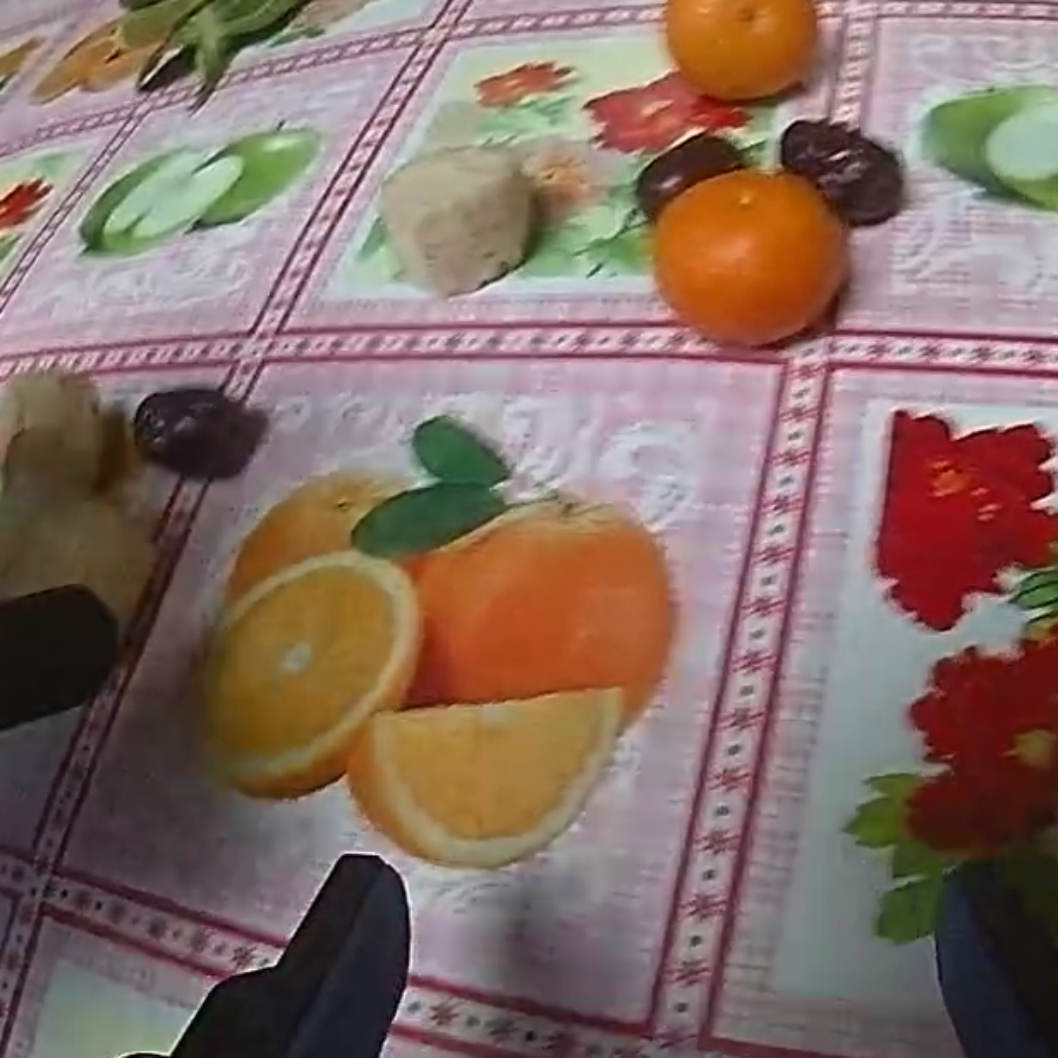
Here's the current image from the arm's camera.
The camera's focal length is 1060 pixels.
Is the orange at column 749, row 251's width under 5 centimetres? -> Yes.
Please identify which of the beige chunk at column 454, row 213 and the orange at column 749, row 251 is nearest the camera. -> The orange.
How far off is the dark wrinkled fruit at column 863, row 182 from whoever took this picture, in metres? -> 0.187 metres.
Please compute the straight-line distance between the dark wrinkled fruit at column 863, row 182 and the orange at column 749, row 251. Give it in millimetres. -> 37 millimetres.
